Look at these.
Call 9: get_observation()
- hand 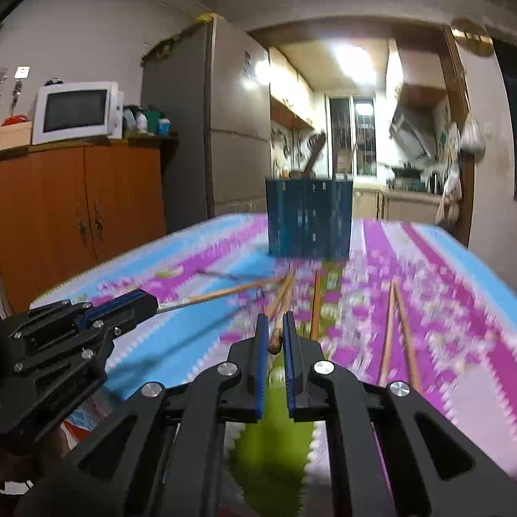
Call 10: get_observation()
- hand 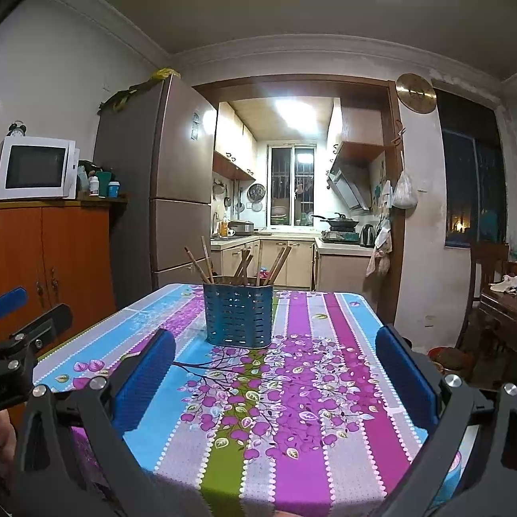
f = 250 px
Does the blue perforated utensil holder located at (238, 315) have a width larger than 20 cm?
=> No
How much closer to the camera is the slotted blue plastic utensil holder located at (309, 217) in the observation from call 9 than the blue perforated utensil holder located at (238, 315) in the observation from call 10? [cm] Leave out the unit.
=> 10.0
